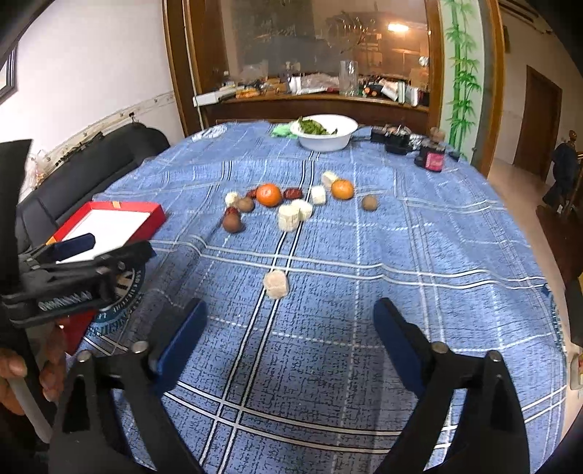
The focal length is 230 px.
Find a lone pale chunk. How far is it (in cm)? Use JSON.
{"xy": [276, 284], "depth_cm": 19.1}
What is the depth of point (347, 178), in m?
0.347
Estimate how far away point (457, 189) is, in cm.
28.9
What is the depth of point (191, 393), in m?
0.126
